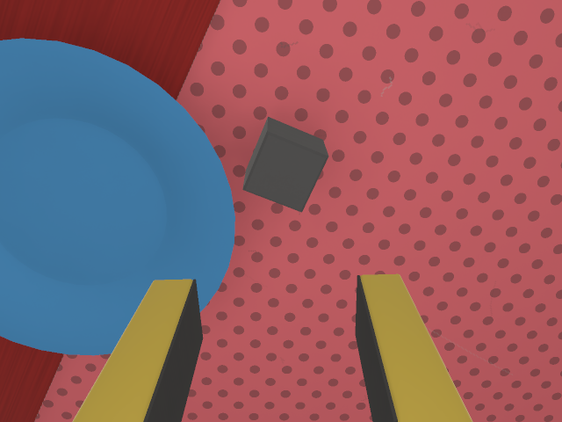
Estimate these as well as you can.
What depth does the camera see the plate near (63, 193) at? (Unit: centimeters) Digits only.
21.8
What depth does the camera see the block near (285, 164) at? (Unit: centimeters) Digits only.
19.1
What depth does the camera see the point at (2, 135) at? (Unit: centimeters) Digits only.
20.6
What depth does the camera see the point at (46, 300) at? (Unit: centimeters) Digits only.
23.5
What depth does the camera see the point at (299, 320) at? (Unit: centimeters) Digits only.
25.5
What depth does the camera see the point at (220, 212) at? (Unit: centimeters) Digits only.
20.9
